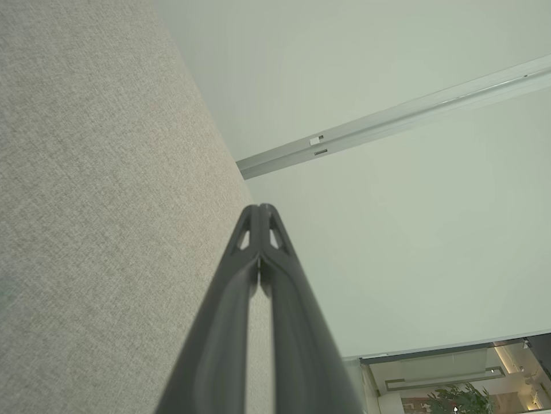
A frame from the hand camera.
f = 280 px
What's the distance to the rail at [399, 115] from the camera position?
Looks like 69.4 cm.
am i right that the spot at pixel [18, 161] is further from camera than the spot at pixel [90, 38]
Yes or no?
no
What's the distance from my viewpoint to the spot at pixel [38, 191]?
That's 13.7 cm.
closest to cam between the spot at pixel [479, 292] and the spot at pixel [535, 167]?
I'd say the spot at pixel [535, 167].
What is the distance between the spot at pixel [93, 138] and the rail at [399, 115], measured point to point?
Somewhere around 69.1 cm.
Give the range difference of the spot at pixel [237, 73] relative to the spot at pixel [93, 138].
That's about 48.0 cm.
